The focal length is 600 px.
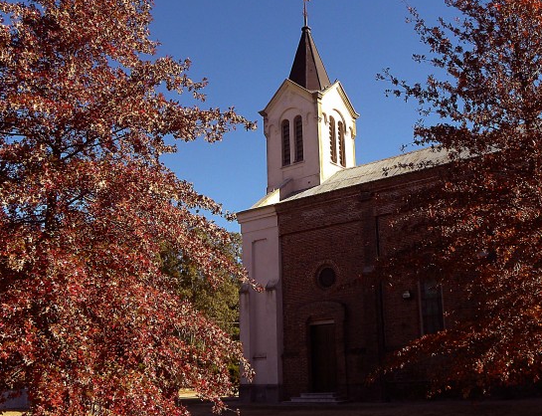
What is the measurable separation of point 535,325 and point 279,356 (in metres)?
15.0

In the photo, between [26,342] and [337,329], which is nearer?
[26,342]

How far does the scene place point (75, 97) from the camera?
7.35m

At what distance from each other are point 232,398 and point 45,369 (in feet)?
66.5

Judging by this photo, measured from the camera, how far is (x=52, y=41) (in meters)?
7.78

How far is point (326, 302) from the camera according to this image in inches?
880

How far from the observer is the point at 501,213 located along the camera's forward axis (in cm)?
991

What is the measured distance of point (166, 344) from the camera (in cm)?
738

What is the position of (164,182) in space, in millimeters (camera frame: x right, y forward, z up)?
(-1347, 7773, 322)

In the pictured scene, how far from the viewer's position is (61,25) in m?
7.60

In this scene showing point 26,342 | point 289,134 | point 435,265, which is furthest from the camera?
point 289,134

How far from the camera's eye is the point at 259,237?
82.8 feet

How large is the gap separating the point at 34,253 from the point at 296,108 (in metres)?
21.9

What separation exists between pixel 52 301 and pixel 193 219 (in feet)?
7.46

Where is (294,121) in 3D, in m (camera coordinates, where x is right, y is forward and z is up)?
(1.11, 27.68, 3.94)

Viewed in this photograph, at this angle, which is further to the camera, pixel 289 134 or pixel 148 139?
pixel 289 134

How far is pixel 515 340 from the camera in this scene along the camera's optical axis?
9351 millimetres

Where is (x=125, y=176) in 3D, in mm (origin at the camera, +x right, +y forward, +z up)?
(-1721, 7291, 372)

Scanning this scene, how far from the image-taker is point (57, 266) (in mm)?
6379

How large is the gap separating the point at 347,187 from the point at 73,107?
16.1m

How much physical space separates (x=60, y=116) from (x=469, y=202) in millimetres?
6984

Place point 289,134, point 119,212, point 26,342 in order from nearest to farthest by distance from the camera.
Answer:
1. point 26,342
2. point 119,212
3. point 289,134

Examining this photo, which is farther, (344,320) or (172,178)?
(344,320)
